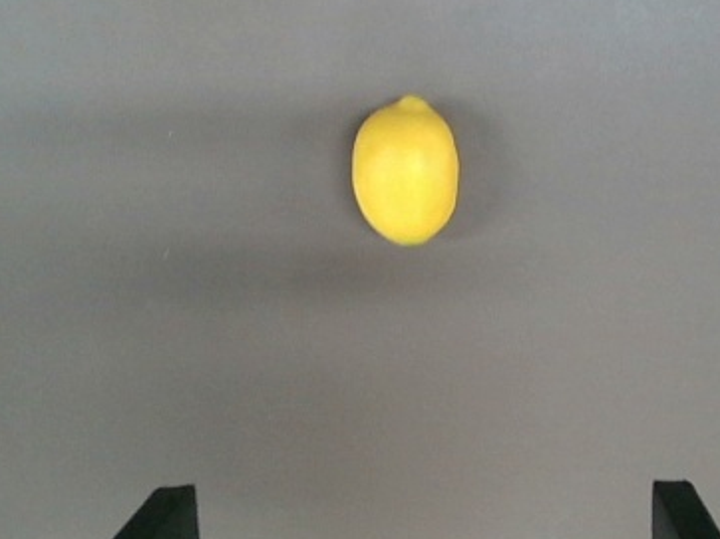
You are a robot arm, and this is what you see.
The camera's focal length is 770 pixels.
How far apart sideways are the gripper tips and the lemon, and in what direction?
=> 30 mm left
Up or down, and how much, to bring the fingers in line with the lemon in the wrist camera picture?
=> 63 mm up
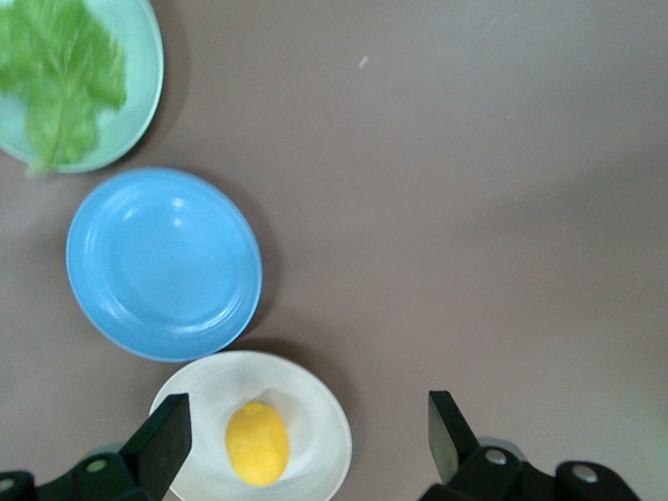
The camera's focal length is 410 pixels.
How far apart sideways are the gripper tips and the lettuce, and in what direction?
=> 230 mm left
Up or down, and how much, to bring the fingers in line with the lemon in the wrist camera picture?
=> 151 mm down
